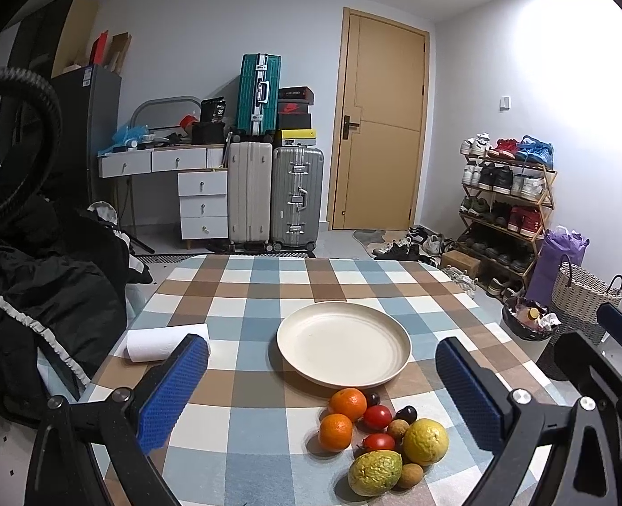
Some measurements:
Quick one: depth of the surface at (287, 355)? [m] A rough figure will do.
Approx. 0.36 metres.

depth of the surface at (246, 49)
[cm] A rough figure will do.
Approx. 181 centimetres.

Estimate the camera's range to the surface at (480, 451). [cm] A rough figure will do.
Approx. 21 centimetres.

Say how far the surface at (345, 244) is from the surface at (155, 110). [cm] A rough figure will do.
Approx. 201 centimetres.

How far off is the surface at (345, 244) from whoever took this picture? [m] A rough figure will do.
Approx. 2.26 metres.

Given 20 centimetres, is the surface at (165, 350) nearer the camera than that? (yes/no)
No.

